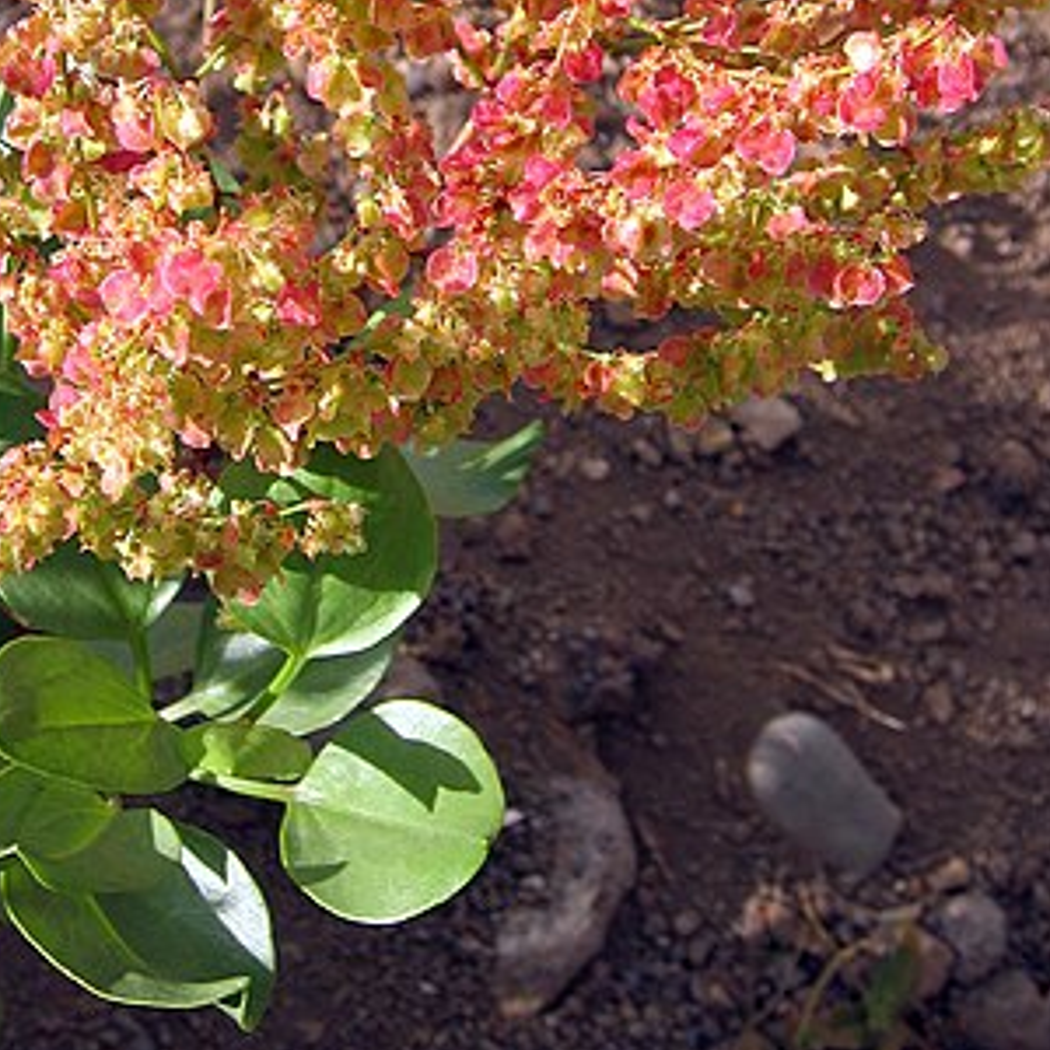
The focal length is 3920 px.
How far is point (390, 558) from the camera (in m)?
0.594
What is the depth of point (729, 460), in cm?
84.8
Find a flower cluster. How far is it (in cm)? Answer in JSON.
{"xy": [537, 19], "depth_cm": 55.8}
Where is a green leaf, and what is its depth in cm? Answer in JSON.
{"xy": [159, 929], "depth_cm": 60.1}
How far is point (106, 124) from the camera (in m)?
0.549
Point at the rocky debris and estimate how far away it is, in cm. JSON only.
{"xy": [572, 897], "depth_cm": 76.0}
